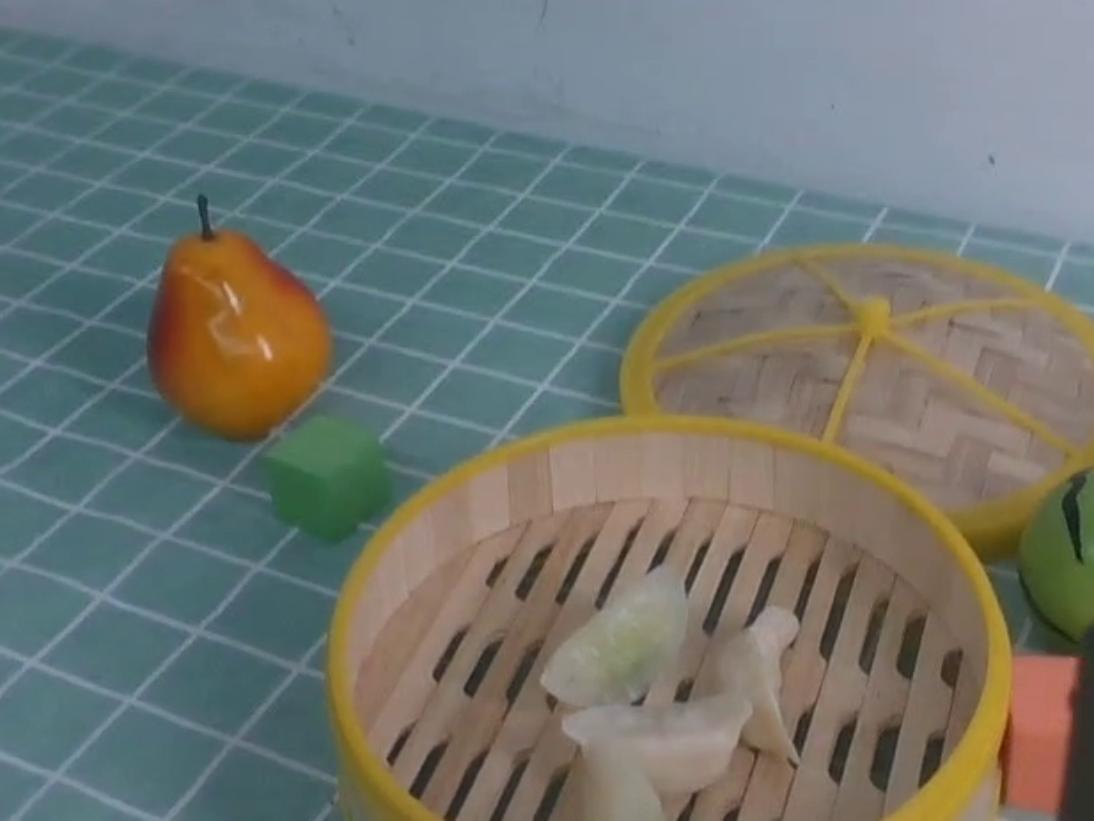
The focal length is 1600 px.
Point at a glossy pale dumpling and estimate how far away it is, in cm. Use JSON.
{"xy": [612, 660], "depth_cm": 54.3}
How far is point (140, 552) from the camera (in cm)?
67.5
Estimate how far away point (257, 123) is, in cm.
101.5
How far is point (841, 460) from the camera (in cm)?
59.4
